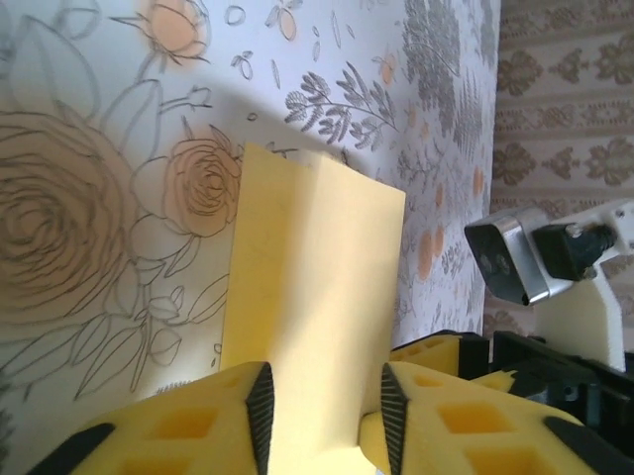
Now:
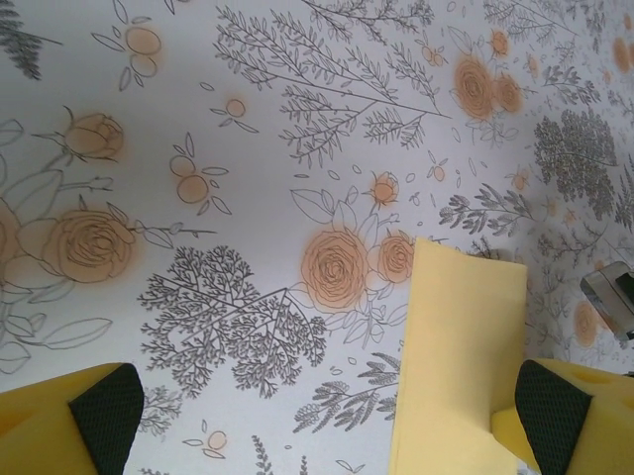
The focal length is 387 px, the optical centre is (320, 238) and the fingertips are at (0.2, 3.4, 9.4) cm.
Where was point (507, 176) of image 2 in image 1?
[375, 60]
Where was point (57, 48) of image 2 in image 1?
out of view
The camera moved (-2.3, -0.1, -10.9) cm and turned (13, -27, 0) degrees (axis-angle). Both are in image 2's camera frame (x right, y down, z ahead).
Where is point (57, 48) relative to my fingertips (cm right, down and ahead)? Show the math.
Same point in image 1: out of view, so can't triangulate
Depth by eye ≈ 13.6 cm
Right of the camera = (x − centre x) × depth ÷ focal length = (57 − 320) × 13.6 ÷ 387 = -9.2 cm
Down from the camera = (y − centre y) × depth ÷ focal length = (48 − 238) × 13.6 ÷ 387 = -6.7 cm
From the fingertips = (right, down, depth) − fingertips = (-9.2, -6.7, 13.6) − (0.2, 3.4, 9.4) = (-9.4, -10.1, 4.2) cm
Between the fingers? no
